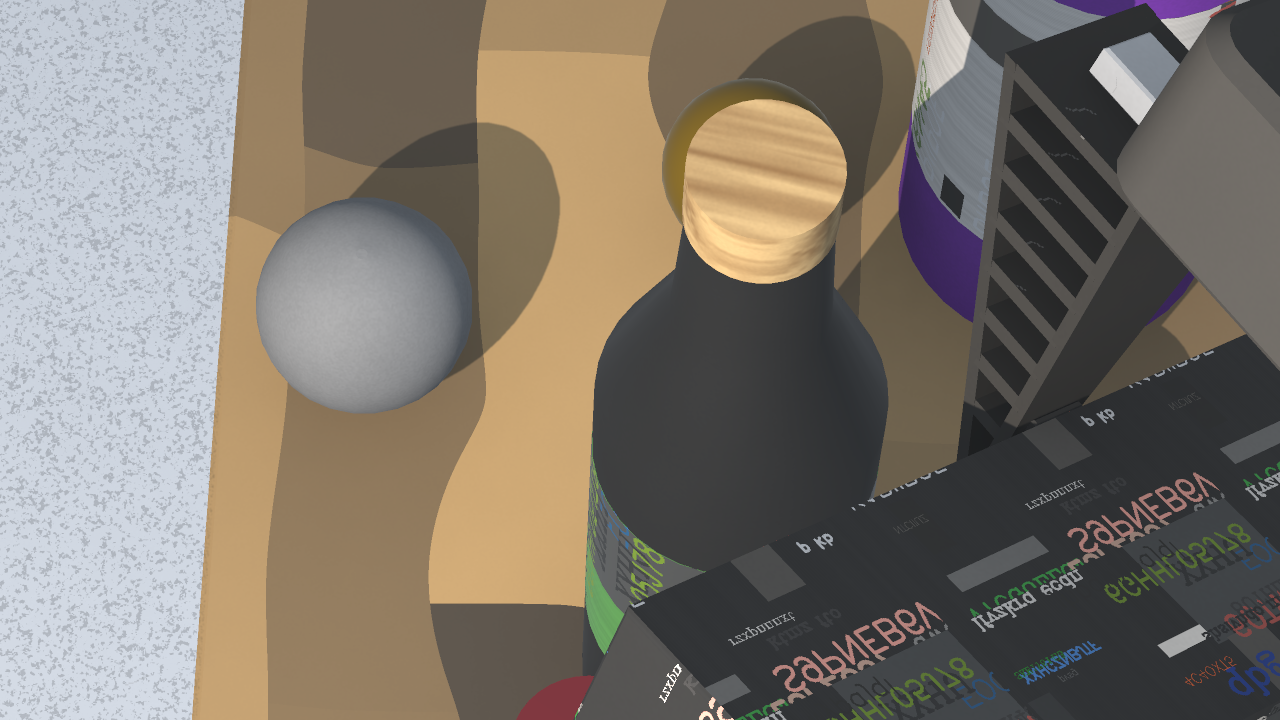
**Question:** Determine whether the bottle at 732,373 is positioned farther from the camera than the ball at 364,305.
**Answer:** no

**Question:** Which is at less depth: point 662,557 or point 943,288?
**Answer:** point 662,557

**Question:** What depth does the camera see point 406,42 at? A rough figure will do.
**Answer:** 113 centimetres

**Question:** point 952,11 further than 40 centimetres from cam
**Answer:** yes

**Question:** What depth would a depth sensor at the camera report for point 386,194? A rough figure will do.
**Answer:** 111 centimetres

